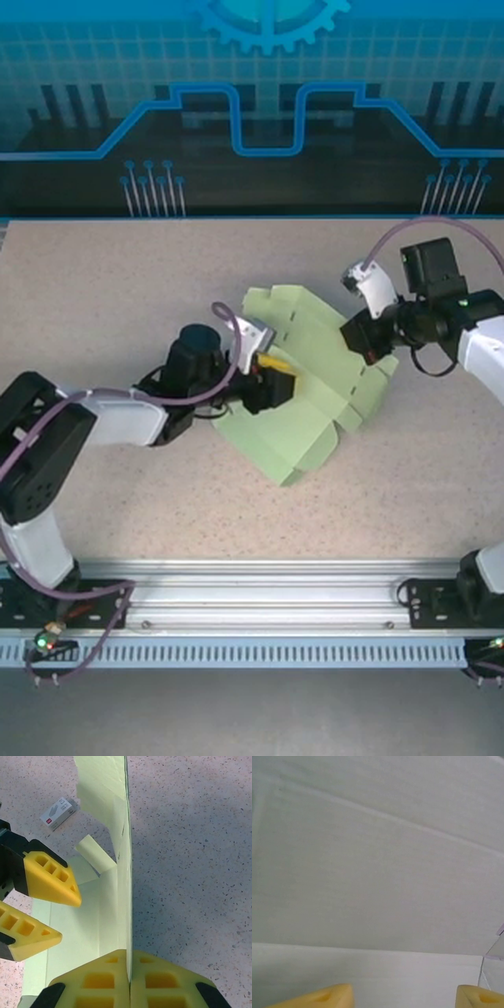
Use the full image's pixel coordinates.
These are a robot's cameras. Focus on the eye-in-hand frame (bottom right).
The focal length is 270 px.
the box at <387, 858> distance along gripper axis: 3.7 cm.
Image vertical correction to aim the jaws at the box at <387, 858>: Up.
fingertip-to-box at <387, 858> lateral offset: Left: 0.7 cm.
